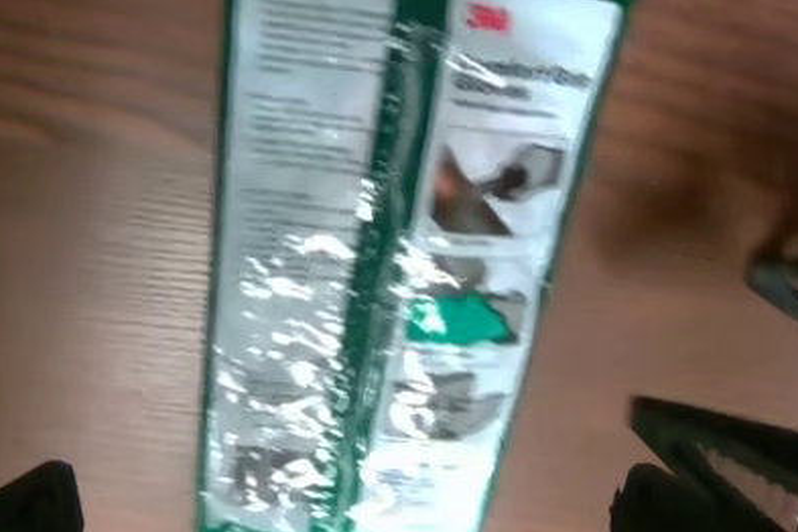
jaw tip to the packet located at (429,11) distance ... 18 cm.
